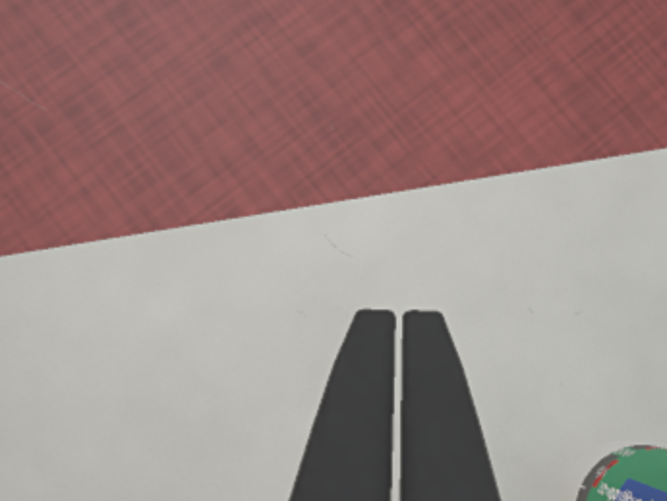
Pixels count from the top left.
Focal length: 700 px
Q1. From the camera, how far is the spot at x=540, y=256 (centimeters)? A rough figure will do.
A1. 24

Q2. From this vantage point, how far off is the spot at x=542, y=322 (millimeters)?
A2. 237

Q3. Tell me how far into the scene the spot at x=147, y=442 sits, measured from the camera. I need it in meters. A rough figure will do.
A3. 0.23

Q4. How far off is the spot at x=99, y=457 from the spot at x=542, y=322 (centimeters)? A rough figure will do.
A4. 15

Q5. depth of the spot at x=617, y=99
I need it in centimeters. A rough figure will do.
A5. 25

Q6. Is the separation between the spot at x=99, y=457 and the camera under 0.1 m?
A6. no

